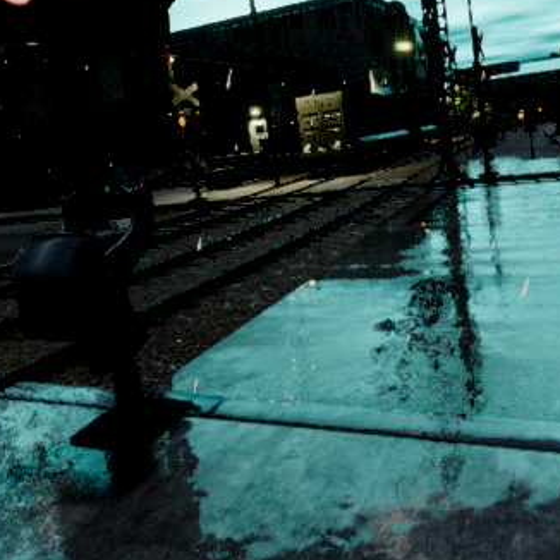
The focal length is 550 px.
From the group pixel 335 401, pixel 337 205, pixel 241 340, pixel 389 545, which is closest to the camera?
pixel 389 545

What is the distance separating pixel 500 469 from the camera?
351 centimetres

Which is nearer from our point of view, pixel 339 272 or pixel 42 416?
pixel 42 416

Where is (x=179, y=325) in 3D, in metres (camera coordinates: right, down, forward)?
(-1.31, 0.55, 7.82)

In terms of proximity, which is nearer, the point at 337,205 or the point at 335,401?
the point at 335,401

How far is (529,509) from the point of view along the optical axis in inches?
124

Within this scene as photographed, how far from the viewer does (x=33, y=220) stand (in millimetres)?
28113

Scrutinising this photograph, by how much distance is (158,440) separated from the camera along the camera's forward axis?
4.66 metres

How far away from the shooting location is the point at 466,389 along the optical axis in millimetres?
5077

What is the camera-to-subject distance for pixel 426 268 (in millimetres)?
9109

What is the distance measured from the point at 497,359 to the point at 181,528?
3413 millimetres

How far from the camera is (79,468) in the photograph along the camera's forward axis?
449 centimetres

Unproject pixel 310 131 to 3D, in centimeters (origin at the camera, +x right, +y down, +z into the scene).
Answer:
(161, -766, 2717)

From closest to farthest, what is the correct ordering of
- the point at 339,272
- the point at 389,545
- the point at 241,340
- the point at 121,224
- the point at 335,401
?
the point at 389,545 < the point at 335,401 < the point at 241,340 < the point at 339,272 < the point at 121,224

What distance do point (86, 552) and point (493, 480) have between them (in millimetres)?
2412

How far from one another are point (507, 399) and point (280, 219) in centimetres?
1119

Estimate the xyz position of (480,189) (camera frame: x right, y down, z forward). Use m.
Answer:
(6.57, -2.97, 17.10)

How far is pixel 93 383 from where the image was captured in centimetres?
635

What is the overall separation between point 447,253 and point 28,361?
679 cm

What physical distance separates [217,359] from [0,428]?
225 centimetres

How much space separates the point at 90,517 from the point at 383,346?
3.48 metres

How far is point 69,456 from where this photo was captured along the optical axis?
469 centimetres

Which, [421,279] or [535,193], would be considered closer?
[421,279]
